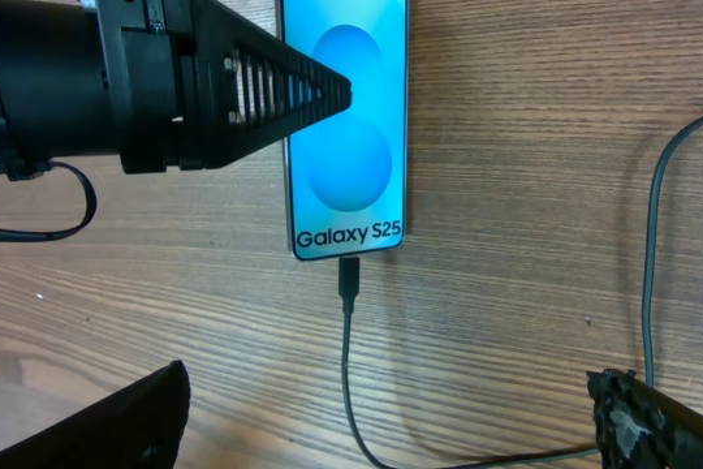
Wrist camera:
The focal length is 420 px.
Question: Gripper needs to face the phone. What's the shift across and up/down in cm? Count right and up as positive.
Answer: -2.5, 1.4

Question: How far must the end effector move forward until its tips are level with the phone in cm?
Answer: 14.9

